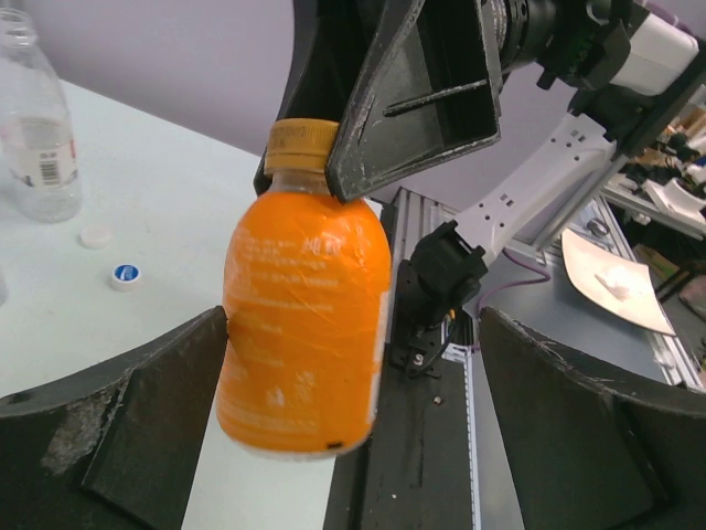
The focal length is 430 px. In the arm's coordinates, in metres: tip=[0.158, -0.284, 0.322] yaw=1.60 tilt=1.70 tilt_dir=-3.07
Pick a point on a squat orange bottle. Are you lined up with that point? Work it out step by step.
Squat orange bottle: at (307, 262)
Going straight down, the gripper lands at: (351, 319)
Error right in the picture ~ -0.020 m
Error up in the picture ~ 0.008 m
Picture right, in the arm's axes = (cos(yaw), sin(yaw)) = (cos(1.60), sin(1.60)) = (-0.029, 1.000)
Picture up, in the arm's axes = (-sin(yaw), cos(yaw)) = (-1.000, -0.029)
Move = error right * picture right + error up * picture up = -0.020 * (-0.029, 1.000) + 0.008 * (-1.000, -0.029) = (-0.007, -0.020) m
New position = tip + move = (0.158, -0.284) + (-0.007, -0.020) = (0.151, -0.304) m
Distance to move = sqrt((-0.007)**2 + (-0.020)**2) = 0.021 m
Lined up (within 0.02 m)? 0.021 >= 0.02, so no
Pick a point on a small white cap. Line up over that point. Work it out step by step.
Small white cap: at (126, 276)
Going straight down, the gripper lands at: (351, 319)
Error right in the picture ~ -0.173 m
Error up in the picture ~ 0.251 m
Picture right, in the arm's axes = (cos(yaw), sin(yaw)) = (cos(1.60), sin(1.60)) = (-0.029, 1.000)
Picture up, in the arm's axes = (-sin(yaw), cos(yaw)) = (-1.000, -0.029)
Move = error right * picture right + error up * picture up = -0.173 * (-0.029, 1.000) + 0.251 * (-1.000, -0.029) = (-0.246, -0.180) m
New position = tip + move = (0.158, -0.284) + (-0.246, -0.180) = (-0.088, -0.464) m
Distance to move = sqrt((-0.246)**2 + (-0.180)**2) = 0.305 m
Lined up to begin with (within 0.02 m)? 0.305 >= 0.02, so no
